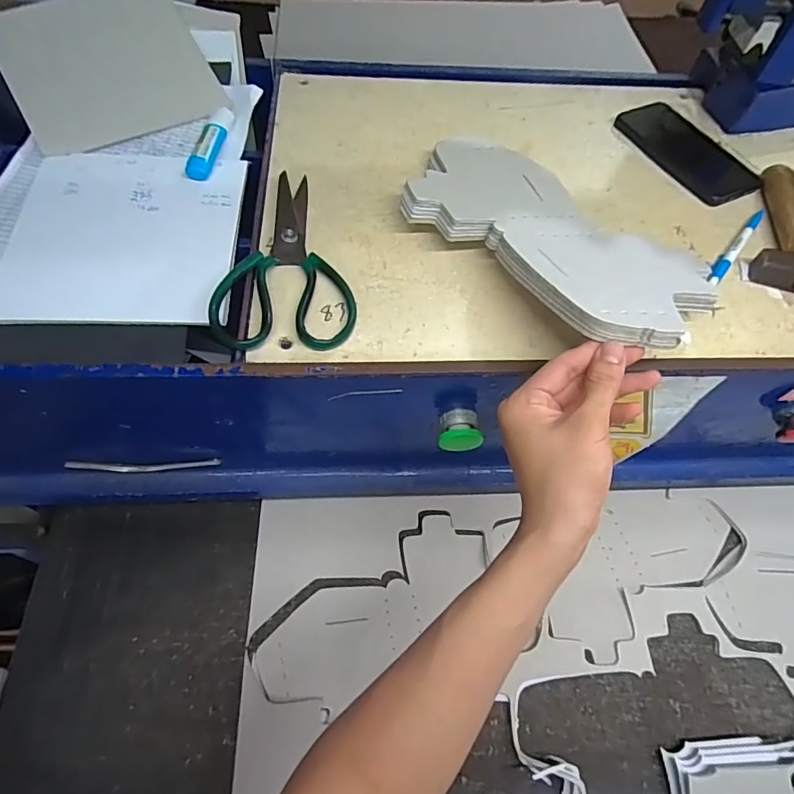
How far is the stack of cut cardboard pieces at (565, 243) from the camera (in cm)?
42.1
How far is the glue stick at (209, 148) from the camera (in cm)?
50.2
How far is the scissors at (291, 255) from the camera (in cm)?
43.1
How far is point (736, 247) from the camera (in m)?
0.467
